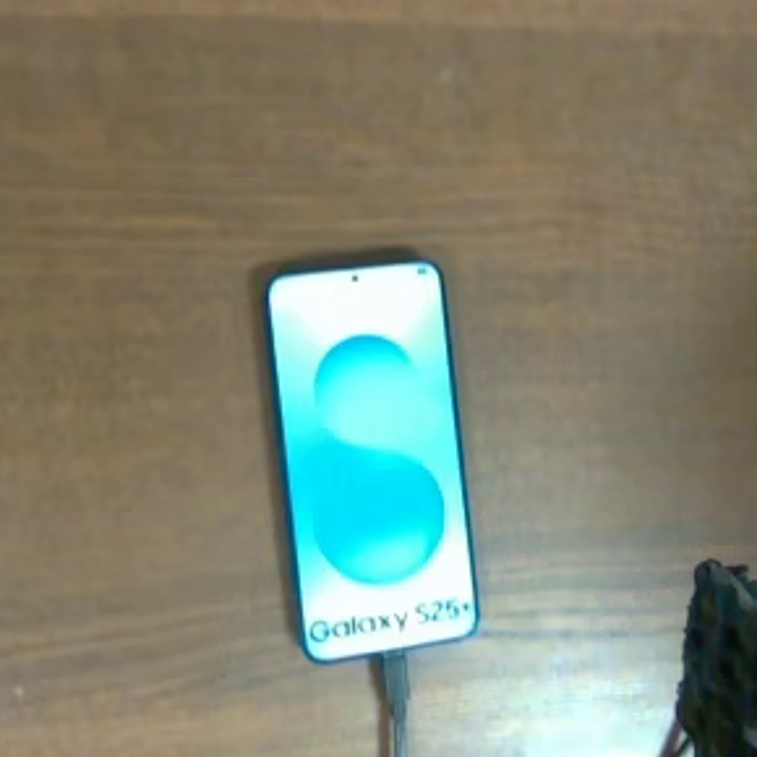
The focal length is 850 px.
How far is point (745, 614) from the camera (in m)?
0.087
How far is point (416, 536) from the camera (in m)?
0.349
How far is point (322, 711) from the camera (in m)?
0.349
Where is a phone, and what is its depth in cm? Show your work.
Position in the image: (358, 317)
Endpoints: (351, 266), (392, 648)
Apparent size = √((392 − 351)² + (648 − 266)²) = 384 px
True size ≈ 15.7 cm
Depth = focal length × true size / apparent size = 850 × 15.7 / 384 = 34.8 cm
